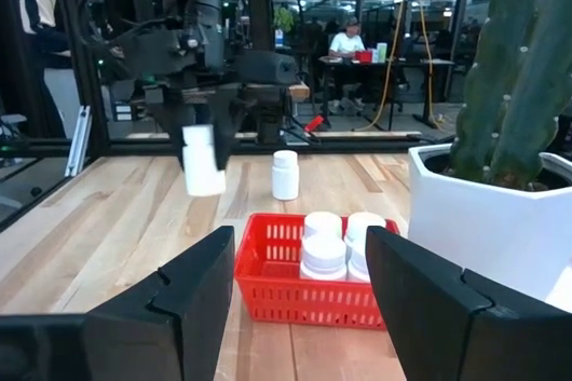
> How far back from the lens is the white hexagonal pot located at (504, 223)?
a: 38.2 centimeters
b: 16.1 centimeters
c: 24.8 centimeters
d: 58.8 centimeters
c
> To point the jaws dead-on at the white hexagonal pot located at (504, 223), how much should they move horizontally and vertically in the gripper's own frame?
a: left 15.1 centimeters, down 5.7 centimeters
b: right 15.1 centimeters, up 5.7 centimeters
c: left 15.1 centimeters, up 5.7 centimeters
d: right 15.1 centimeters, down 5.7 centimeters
d
